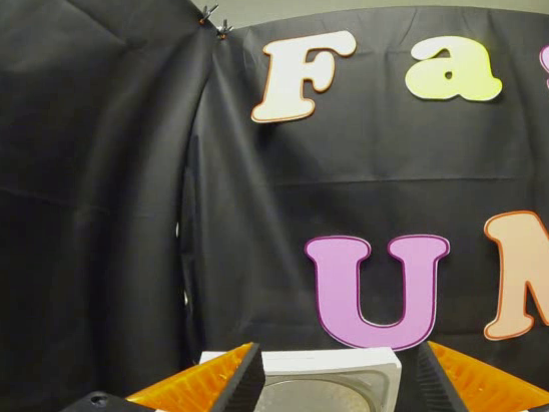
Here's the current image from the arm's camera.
Is pixel 479,219 in excess of 30 centimeters from the lens? Return a boolean. Answer: true
Depth to pixel 483,67, please. (Unit: centimeters) Just the number. Answer: 56.8
Please tell me the depth of pixel 483,229 as seen from the camera. (Unit: centimeters) Just the number. Answer: 51.5
Which one is closer up, pixel 110,13 or pixel 342,93? Answer: pixel 110,13
How far away from the viewer does pixel 136,56 sit, in centimeters? Just the number. Answer: 60.3
What is the distance between the camera and pixel 257,233, in centimeters? Just the number. Answer: 72.1
How far apart are pixel 136,56 and pixel 257,233 in real space, point to point, in centimeters? Just the number. Answer: 53.8
